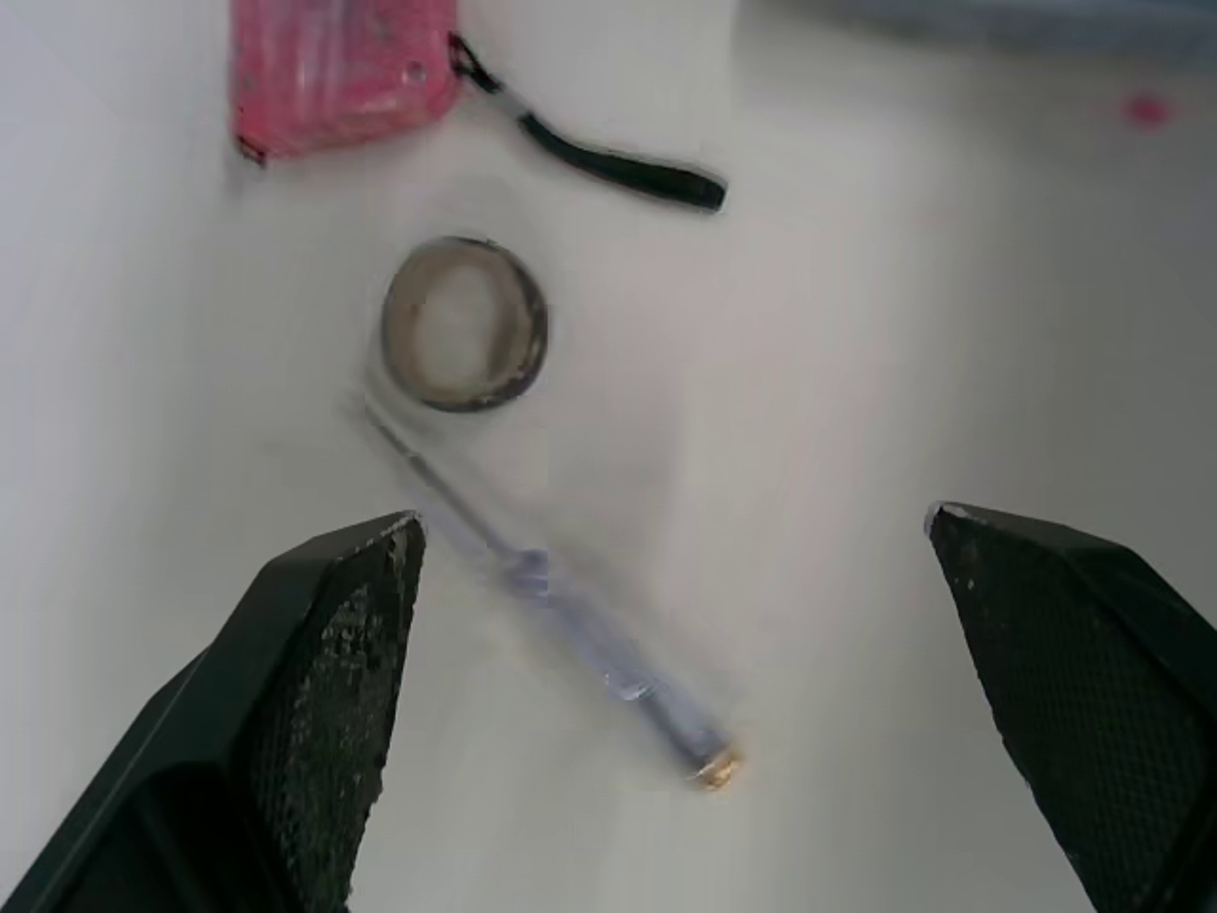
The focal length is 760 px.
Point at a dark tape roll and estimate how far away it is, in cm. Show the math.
Pixel: (521, 341)
Opposite edges: (464, 238), (464, 411)
Size in pixels = 411 - 238 = 173 px
Actual size ~ 3.9 cm
Distance = focal length * actual size / size in pixels = 760 * 3.9 / 173 = 17.1 cm
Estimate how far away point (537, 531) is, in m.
0.167
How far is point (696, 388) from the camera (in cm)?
16.3
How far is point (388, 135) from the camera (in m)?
0.172
